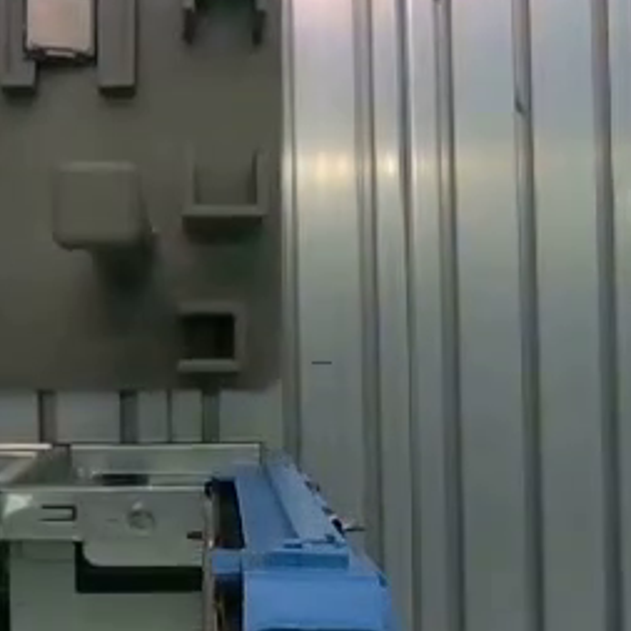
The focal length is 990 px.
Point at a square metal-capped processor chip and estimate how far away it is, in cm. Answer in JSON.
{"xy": [63, 33], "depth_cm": 47.3}
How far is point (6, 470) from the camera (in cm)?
36.8
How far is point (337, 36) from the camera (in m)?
0.492
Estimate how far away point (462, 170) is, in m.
0.492
